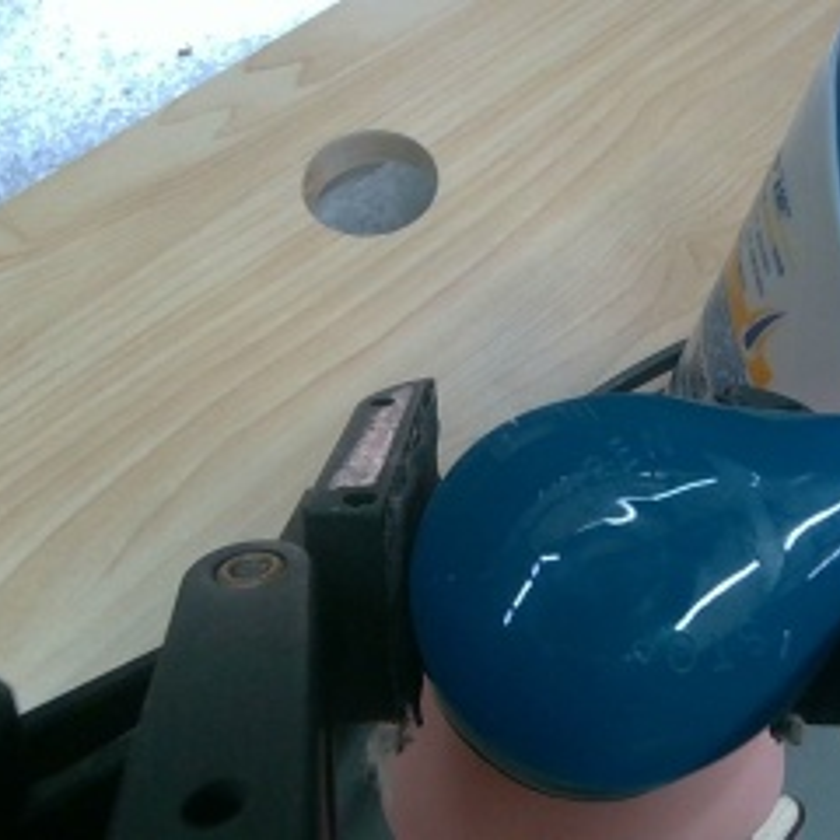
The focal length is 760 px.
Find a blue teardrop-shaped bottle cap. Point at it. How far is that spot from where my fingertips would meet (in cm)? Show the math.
Where the fingertips would meet: pixel (572, 470), depth ≈ 11.4 cm
Blue teardrop-shaped bottle cap: pixel (663, 537), depth ≈ 7.4 cm
Ahead = object depth - fingertip depth = 7.4 - 11.4 = -4.0 cm
Right of the fingertips ≈ 0.6 cm
Down from the fingertips ≈ 0.4 cm
Distance = √(ahead² + right² + down²) = √((-4.0)² + 0.6² + 0.4²) = 4.1 cm
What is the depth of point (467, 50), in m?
0.31
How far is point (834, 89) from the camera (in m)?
0.10
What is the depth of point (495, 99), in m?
0.30
